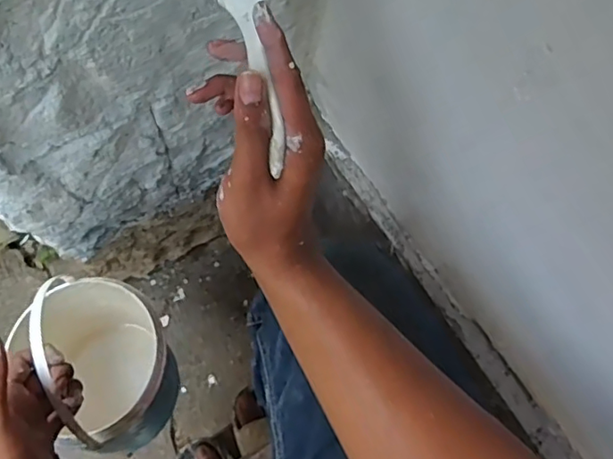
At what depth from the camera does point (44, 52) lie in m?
0.415

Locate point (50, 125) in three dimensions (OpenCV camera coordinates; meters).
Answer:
(-0.239, -0.097, 0.495)

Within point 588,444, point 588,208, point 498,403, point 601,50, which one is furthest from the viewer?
point 498,403

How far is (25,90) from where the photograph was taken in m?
0.436

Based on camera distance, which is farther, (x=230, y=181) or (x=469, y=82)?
(x=469, y=82)

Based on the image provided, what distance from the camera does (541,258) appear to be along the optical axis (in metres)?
0.516

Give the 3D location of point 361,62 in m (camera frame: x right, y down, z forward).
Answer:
(0.056, -0.178, 0.596)

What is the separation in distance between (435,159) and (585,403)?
0.268 meters

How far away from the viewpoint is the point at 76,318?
0.778m

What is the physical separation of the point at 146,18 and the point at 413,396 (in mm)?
349

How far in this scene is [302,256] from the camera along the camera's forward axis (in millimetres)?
397

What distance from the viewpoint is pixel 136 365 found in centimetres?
82.1

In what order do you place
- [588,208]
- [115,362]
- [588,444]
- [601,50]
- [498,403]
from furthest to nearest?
1. [115,362]
2. [498,403]
3. [588,444]
4. [588,208]
5. [601,50]

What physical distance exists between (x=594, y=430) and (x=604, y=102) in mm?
393

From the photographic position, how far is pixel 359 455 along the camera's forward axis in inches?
16.70

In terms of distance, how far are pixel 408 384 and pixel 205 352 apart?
749 mm

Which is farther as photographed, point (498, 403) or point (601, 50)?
point (498, 403)

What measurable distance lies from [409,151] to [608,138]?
26.4 cm

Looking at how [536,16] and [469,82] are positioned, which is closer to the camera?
[536,16]

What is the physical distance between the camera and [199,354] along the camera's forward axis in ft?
3.605

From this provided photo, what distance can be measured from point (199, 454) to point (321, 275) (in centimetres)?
62.7

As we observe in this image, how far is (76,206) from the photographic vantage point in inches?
26.64

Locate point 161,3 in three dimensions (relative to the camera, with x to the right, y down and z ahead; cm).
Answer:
(-12.0, -18.7, 43.8)
